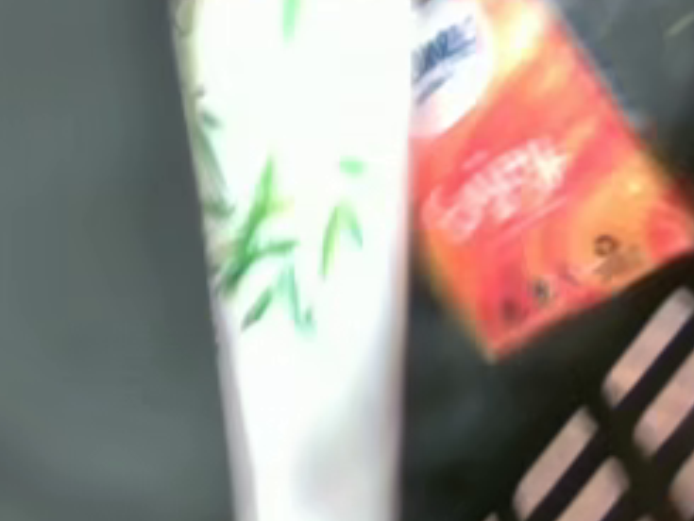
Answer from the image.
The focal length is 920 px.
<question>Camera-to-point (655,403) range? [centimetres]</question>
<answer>19.9 centimetres</answer>
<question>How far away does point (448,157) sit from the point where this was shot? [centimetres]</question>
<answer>20.6 centimetres</answer>
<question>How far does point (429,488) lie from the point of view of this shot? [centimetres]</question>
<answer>25.5 centimetres</answer>
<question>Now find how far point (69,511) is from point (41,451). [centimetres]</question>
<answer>2.1 centimetres</answer>
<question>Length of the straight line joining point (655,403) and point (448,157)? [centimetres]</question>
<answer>6.8 centimetres</answer>
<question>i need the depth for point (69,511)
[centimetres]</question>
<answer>26.8 centimetres</answer>
